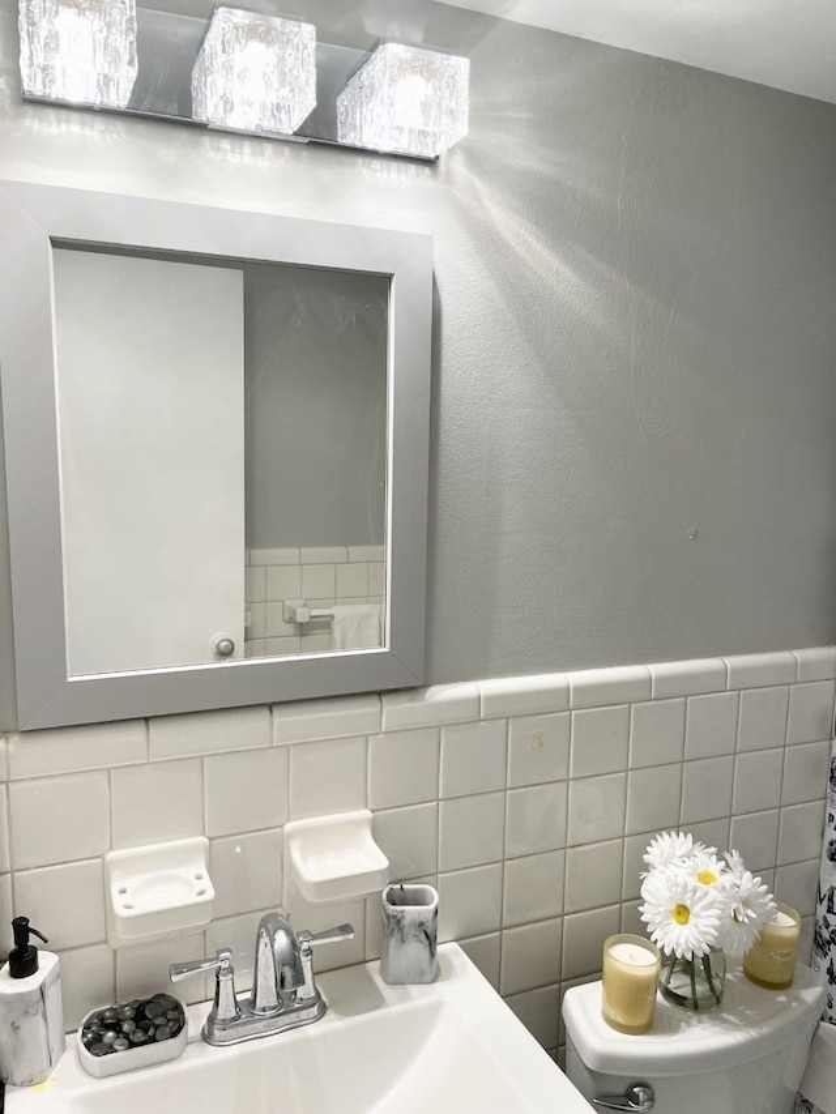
- Let me know the depth of the daisy bouquet. Use m.
= 1.54
- Width across the daisy bouquet, please. Use m.
= 0.17
- Compute the real length of the candle holder at x=628, y=982. Use m.
= 0.12
- how wide the candle holder at x=628, y=982 is? Use m.
= 0.07
- In this image, is the wall-mounted soap dish at x=157, y=891 narrower than 0.08 m?
= No
- How long is the marble toothbrush holder at x=409, y=934 at its longest point? Use m.
= 0.12
- How wide does the marble toothbrush holder at x=409, y=934 measure? Use m.
= 0.07
